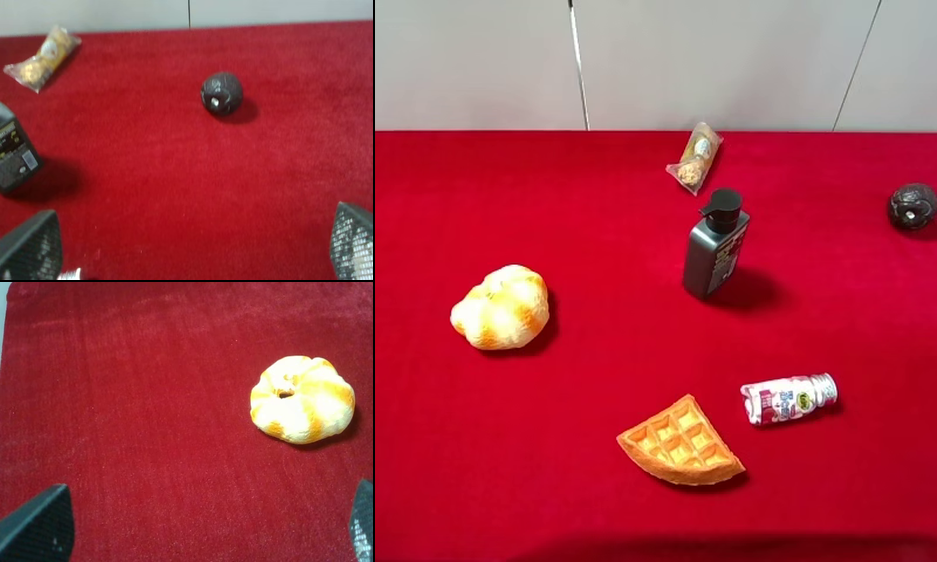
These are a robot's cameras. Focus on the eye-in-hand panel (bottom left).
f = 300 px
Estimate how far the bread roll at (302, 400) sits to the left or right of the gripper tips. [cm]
Right 10.2 centimetres
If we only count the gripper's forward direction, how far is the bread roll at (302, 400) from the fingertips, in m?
~0.197 metres
